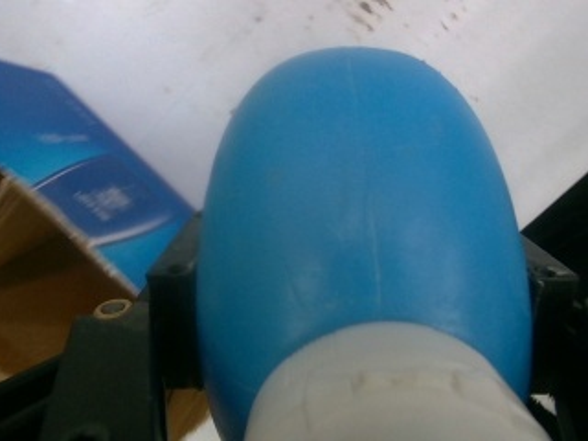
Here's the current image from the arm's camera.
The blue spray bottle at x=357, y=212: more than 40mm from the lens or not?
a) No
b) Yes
b)
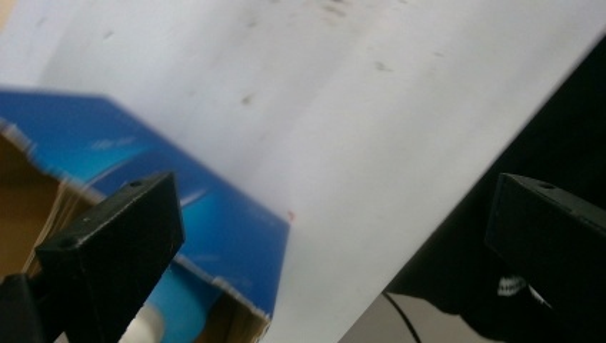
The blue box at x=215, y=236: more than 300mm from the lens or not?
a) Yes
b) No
b)
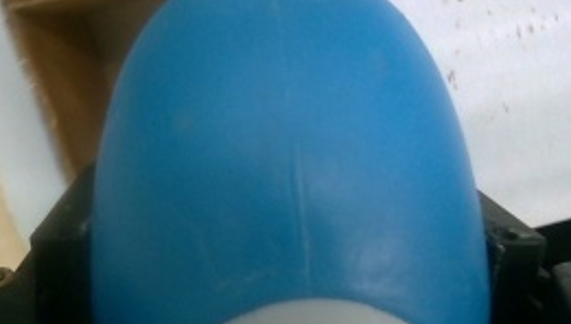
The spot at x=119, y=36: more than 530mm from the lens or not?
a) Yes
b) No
b)
